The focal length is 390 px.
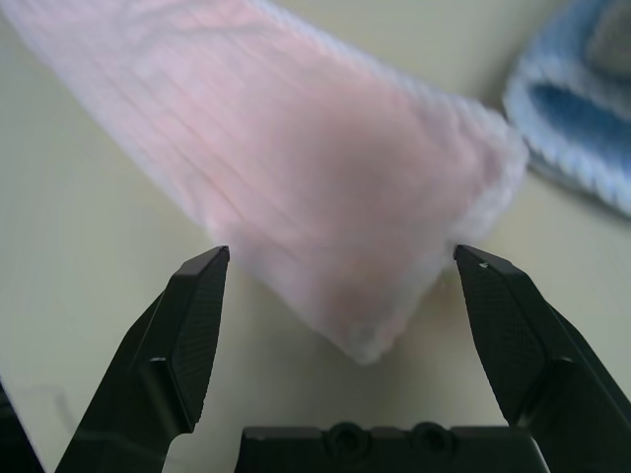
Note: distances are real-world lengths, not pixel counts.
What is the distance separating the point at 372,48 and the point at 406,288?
145mm

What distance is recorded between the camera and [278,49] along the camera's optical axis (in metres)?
0.225

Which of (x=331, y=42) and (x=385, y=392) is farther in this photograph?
(x=331, y=42)

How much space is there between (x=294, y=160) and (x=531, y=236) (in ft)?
0.385

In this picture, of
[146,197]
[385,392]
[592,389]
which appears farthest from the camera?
[146,197]

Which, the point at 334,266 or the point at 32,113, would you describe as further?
the point at 32,113

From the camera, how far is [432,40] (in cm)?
22.0

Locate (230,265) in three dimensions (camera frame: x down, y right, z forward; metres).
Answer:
(0.015, -0.039, 0.192)

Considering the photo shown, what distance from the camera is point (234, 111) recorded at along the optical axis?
219 millimetres

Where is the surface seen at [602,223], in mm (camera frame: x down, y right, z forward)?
(-5, 123, 161)

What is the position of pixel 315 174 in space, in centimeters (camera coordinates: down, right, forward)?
(-3.1, 0.3, 20.0)

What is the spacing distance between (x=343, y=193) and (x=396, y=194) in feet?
0.084

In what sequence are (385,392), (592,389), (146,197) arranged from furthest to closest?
(146,197) > (385,392) > (592,389)

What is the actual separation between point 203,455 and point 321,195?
0.128m

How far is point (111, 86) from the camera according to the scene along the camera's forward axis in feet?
0.803

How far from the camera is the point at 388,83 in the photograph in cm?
20.5

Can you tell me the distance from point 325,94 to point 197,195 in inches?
3.49

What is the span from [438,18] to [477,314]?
7.44 inches

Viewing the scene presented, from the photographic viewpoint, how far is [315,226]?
19.0 cm

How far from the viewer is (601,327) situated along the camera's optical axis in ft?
0.483

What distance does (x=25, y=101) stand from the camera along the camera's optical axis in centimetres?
26.9

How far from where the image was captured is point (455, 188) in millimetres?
178

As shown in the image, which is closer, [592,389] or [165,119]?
[592,389]
